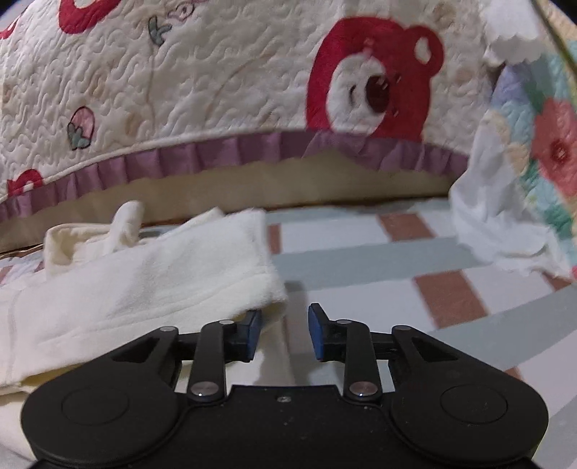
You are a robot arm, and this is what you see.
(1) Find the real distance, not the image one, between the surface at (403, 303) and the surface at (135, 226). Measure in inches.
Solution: About 13.3 in apart.
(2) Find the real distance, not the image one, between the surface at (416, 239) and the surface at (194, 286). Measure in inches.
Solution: About 11.3 in apart.
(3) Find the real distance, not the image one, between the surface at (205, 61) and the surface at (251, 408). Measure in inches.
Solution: About 14.5 in apart.
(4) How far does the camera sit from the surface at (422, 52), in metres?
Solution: Close to 0.260 m.
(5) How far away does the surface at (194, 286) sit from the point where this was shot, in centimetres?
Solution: Depth: 16.0 cm.
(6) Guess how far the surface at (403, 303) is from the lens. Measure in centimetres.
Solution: Looks like 24.9 cm.
